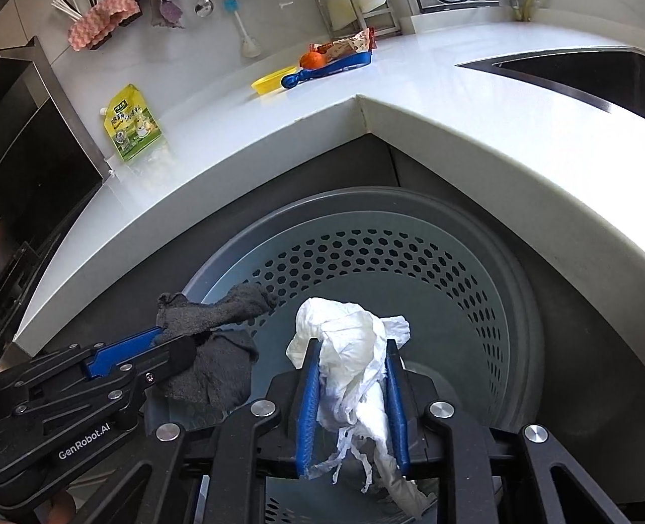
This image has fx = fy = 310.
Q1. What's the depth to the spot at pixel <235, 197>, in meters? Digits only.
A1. 0.249

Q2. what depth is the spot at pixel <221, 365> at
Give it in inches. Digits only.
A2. 6.3

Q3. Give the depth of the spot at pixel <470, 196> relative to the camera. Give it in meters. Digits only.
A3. 0.146

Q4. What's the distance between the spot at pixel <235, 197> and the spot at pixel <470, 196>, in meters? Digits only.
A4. 0.183

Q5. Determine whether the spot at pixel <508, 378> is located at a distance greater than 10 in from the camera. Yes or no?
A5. No.

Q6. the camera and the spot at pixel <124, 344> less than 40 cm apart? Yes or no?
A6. Yes.

